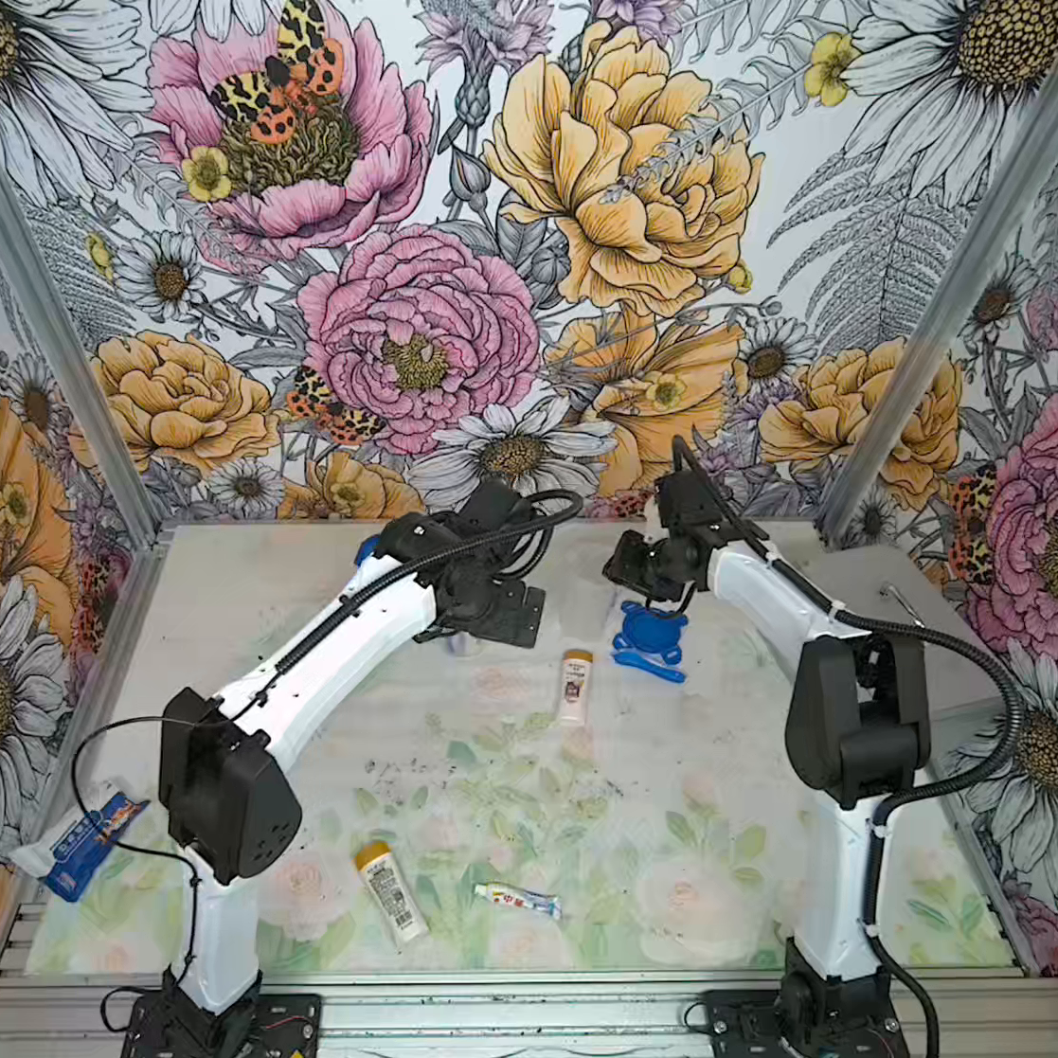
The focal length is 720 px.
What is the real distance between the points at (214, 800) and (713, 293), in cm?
87.4
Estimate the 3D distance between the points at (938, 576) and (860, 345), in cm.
34.5
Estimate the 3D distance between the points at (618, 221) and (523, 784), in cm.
72.5
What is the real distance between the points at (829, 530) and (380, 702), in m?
0.847
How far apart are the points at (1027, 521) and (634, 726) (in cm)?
52.7
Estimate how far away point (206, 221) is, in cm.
88.9
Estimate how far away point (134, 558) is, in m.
1.248
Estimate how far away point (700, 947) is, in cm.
81.8
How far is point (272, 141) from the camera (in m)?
0.829
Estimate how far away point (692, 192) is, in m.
0.869
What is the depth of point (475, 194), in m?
0.872
